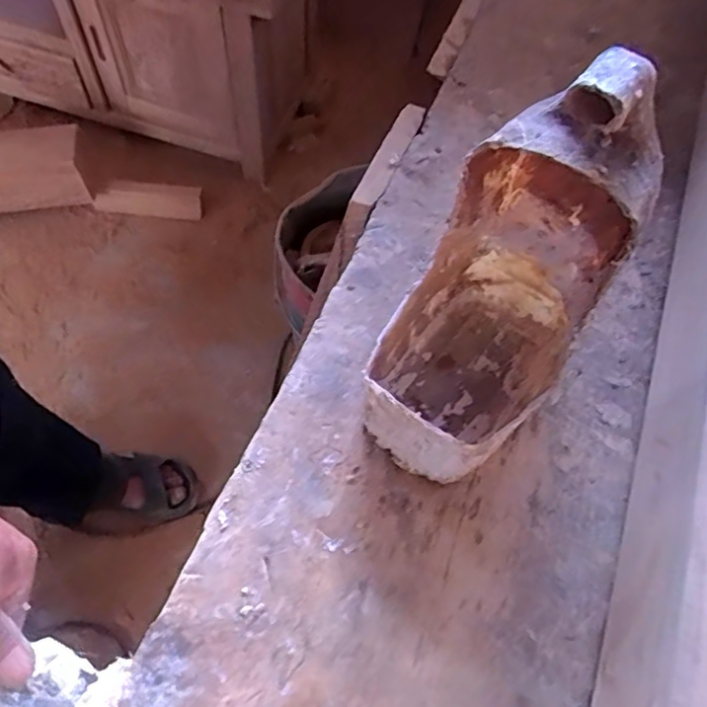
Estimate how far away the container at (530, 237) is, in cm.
32.0
